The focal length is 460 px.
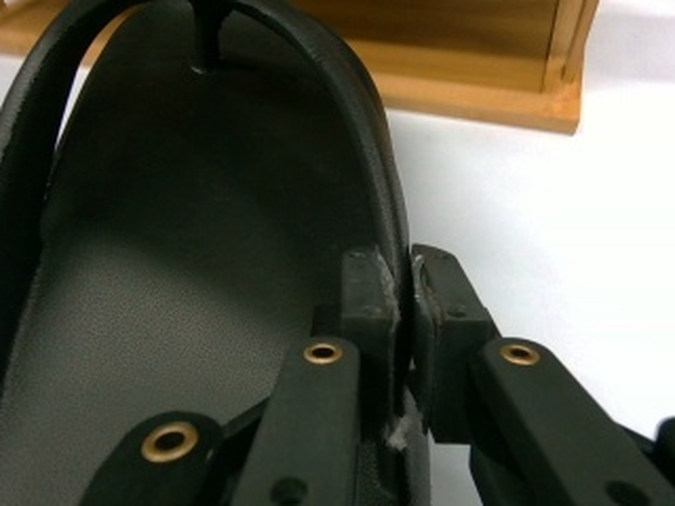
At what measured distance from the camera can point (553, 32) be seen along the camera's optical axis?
0.287 metres

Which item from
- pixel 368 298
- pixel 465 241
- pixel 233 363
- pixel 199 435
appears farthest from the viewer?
pixel 465 241

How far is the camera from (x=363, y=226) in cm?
15.0

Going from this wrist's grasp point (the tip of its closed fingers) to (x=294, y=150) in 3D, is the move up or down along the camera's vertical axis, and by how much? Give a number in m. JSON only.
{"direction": "up", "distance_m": 0.047}

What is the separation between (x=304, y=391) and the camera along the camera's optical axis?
0.210 feet

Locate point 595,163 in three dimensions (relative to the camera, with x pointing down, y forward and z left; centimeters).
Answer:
(-4.4, 22.0, -12.7)

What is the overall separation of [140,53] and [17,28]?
261mm

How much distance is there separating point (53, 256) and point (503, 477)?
6.62 inches

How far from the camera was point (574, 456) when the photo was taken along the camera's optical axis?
0.167 ft

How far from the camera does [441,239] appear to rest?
0.650ft

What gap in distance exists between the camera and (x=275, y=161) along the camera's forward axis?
170 millimetres

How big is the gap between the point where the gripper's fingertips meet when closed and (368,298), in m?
0.030

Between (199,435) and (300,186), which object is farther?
(300,186)

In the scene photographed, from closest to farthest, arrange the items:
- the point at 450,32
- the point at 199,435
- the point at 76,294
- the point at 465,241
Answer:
the point at 199,435, the point at 76,294, the point at 465,241, the point at 450,32

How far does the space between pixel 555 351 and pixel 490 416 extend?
0.351 feet

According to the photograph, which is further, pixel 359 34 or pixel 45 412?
pixel 359 34

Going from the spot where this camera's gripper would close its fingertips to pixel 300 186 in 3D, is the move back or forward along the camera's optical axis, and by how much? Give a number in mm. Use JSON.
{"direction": "forward", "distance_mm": 52}

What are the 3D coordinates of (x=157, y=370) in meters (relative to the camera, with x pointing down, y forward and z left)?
(0.034, 0.136, 0.053)

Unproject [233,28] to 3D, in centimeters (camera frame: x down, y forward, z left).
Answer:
(-9.7, 19.8, 4.5)

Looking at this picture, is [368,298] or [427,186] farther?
[427,186]

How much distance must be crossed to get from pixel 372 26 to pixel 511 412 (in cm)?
31.7

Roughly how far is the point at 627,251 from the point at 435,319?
0.149 m

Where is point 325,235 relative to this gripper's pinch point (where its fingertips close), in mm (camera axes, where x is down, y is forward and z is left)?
(-14, 39, 17)

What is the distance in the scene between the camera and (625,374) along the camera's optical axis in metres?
0.153

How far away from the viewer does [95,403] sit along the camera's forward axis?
13.4 centimetres

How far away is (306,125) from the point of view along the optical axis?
0.175 metres
